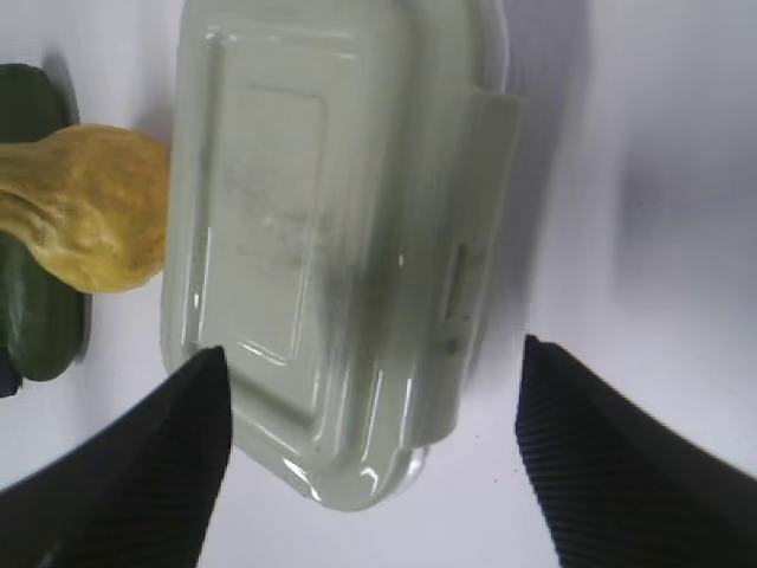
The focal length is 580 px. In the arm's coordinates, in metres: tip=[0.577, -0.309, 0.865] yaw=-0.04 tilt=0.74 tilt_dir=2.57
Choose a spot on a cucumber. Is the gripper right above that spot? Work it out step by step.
Cucumber: at (40, 308)
Going straight down, the gripper lands at: (423, 365)
Gap right in the picture ≈ -0.265 m
Gap up in the picture ≈ -0.014 m, after correcting for the viewing angle (in raw pixels, the point is above the landing spot)
Picture right, in the arm's axes = (cos(yaw), sin(yaw)) = (cos(-0.04), sin(-0.04)) = (0.999, -0.040)
Picture up, in the arm's axes = (-sin(yaw), cos(yaw)) = (0.040, 0.999)
Move = gap right * picture right + gap up * picture up = -0.265 * (0.999, -0.040) + (-0.014) * (0.040, 0.999) = (-0.265, -0.003) m
Target = tip + move = (0.577, -0.309) + (-0.265, -0.003) = (0.312, -0.312) m
Distance to move = sqrt((-0.265)^2 + (-0.003)^2) = 0.265 m
Lined up (within 0.02 m)? 0.265 >= 0.02, so no
